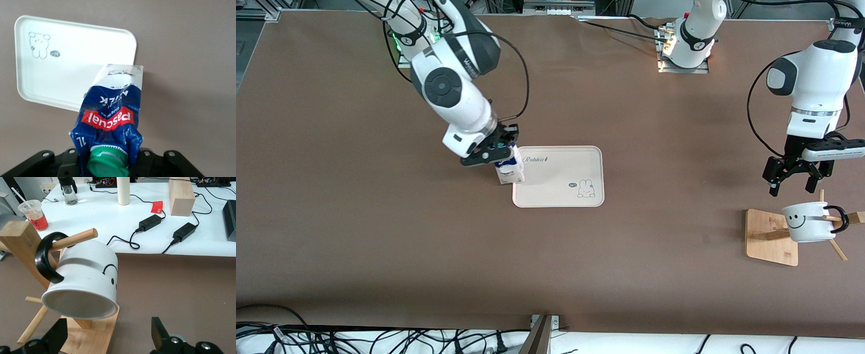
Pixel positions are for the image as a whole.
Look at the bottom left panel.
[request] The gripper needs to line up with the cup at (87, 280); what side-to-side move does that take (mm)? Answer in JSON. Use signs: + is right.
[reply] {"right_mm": -25}
